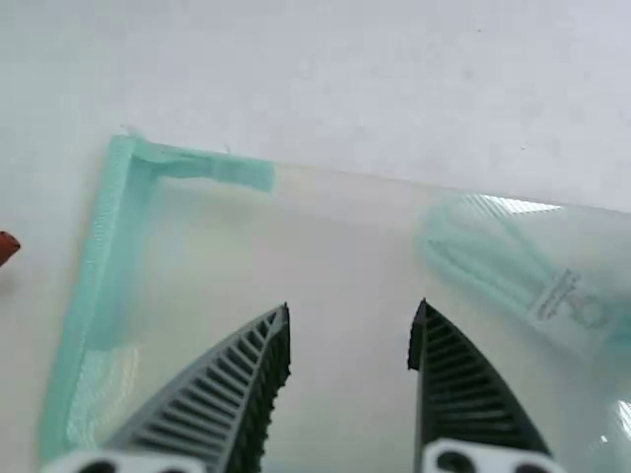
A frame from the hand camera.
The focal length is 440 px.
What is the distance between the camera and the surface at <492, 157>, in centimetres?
19.7 cm.
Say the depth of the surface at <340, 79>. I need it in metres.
0.205 m.
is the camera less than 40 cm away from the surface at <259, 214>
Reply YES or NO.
YES.
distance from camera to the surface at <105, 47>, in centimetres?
20.9 cm.
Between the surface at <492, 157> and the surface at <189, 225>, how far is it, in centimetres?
13.6 cm.
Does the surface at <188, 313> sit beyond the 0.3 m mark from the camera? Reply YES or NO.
NO.
